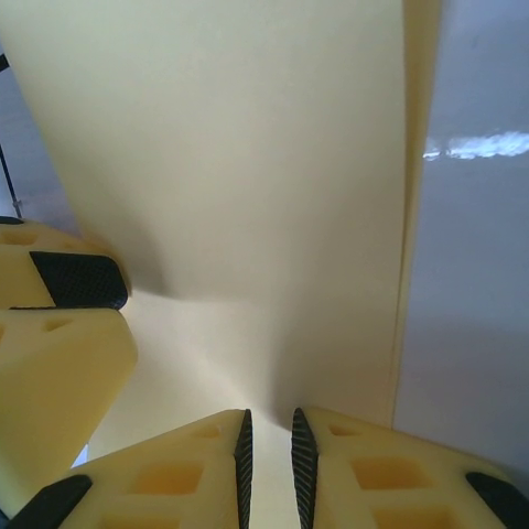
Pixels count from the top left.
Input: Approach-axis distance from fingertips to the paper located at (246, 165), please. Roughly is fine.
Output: The remaining forward travel before the fingers are even with the paper located at (246, 165) is 1 cm.
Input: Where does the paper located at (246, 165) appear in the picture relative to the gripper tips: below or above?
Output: In the picture, the paper located at (246, 165) is above the gripper tips.
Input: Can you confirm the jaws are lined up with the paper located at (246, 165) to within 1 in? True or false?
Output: false
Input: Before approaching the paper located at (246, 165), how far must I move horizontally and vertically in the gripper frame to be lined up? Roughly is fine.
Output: To center the paper located at (246, 165) on the tool axis, the gripper moves 1 cm left and 5 cm up.
